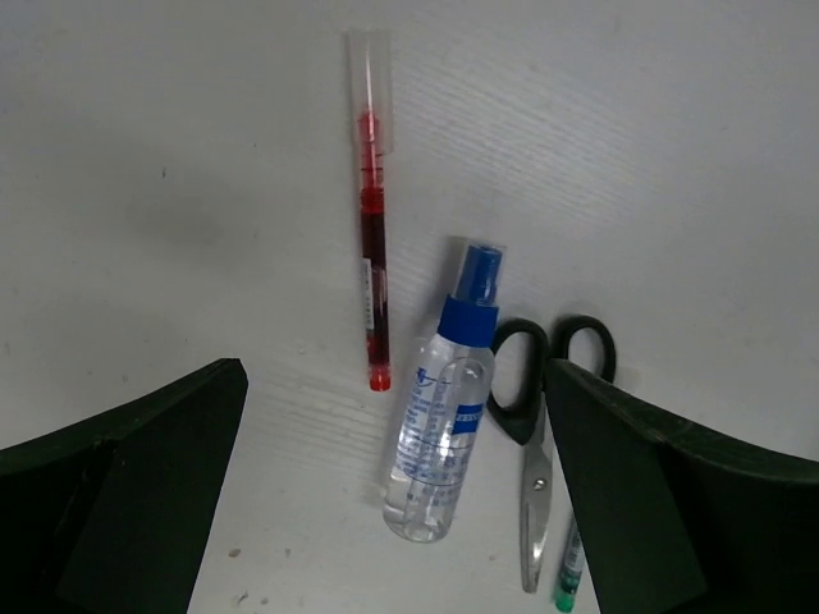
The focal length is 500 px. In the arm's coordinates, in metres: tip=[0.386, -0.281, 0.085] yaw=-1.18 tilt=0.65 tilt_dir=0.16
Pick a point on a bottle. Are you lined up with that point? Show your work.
Bottle: at (442, 402)
Going straight down, the gripper lands at: (373, 317)
Error right in the image ≈ 0.024 m
Error up in the image ≈ -0.031 m
Image right, in the arm's axes = (cos(yaw), sin(yaw)) = (cos(-1.18), sin(-1.18)) = (0.381, -0.925)
Image up, in the arm's axes = (-sin(yaw), cos(yaw)) = (0.925, 0.381)
Move = error right × image right + error up × image up = 0.024 × (0.381, -0.925) + (-0.031) × (0.925, 0.381) = (-0.020, -0.034) m
New position = tip + move = (0.386, -0.281) + (-0.020, -0.034) = (0.366, -0.315) m
Length of the move = √((-0.020)² + (-0.034)²) = 0.039 m
Lined up (within 0.02 m)? 0.039 ≥ 0.02, so no
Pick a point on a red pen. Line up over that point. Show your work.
Red pen: at (371, 83)
Going straight down, the gripper lands at: (373, 317)
Error right in the image ≈ 0.001 m
Error up in the image ≈ 0.090 m
Image right, in the arm's axes = (cos(yaw), sin(yaw)) = (cos(-1.18), sin(-1.18)) = (0.381, -0.925)
Image up, in the arm's axes = (-sin(yaw), cos(yaw)) = (0.925, 0.381)
Move = error right × image right + error up × image up = 0.001 × (0.381, -0.925) + 0.090 × (0.925, 0.381) = (0.084, 0.033) m
New position = tip + move = (0.386, -0.281) + (0.084, 0.033) = (0.470, -0.248) m
Length of the move = √(0.084² + 0.033²) = 0.090 m
Lined up to begin with (within 0.02 m)? 0.090 ≥ 0.02, so no
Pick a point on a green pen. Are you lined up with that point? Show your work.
Green pen: at (572, 557)
Going straight down, the gripper lands at: (373, 317)
Error right in the image ≈ 0.100 m
Error up in the image ≈ -0.136 m
Image right, in the arm's axes = (cos(yaw), sin(yaw)) = (cos(-1.18), sin(-1.18)) = (0.381, -0.925)
Image up, in the arm's axes = (-sin(yaw), cos(yaw)) = (0.925, 0.381)
Move = error right × image right + error up × image up = 0.100 × (0.381, -0.925) + (-0.136) × (0.925, 0.381) = (-0.088, -0.144) m
New position = tip + move = (0.386, -0.281) + (-0.088, -0.144) = (0.298, -0.425) m
Length of the move = √((-0.088)² + (-0.144)²) = 0.169 m
Lined up (within 0.02 m)? 0.169 ≥ 0.02, so no
